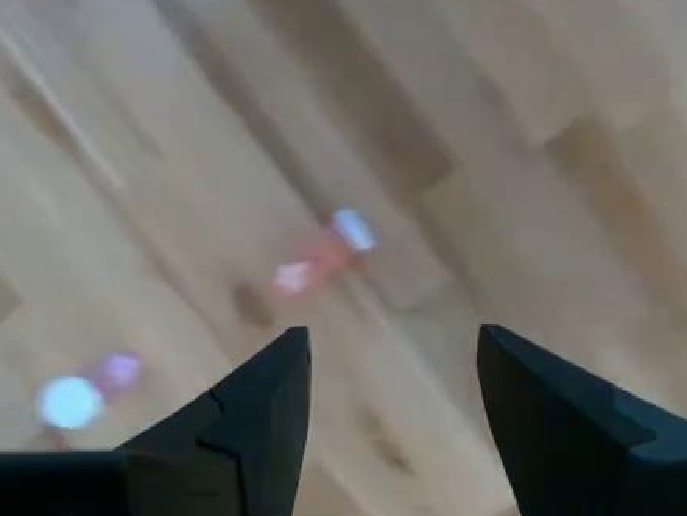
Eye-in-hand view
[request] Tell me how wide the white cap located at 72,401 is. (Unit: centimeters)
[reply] 4.4 centimeters
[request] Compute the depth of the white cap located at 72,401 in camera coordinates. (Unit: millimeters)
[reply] 327 millimeters
